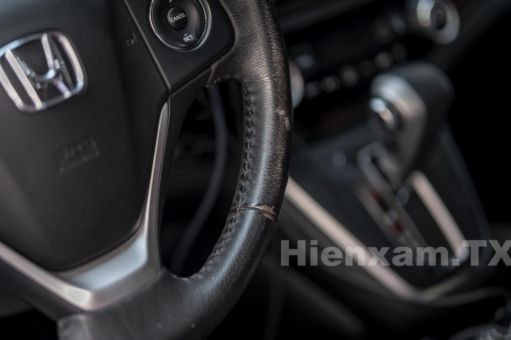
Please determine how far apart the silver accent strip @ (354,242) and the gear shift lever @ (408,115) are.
13.2 cm.
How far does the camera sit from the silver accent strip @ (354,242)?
78.9 cm.
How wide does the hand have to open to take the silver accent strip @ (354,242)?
1.8 cm.
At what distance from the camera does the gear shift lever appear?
77.9 cm.
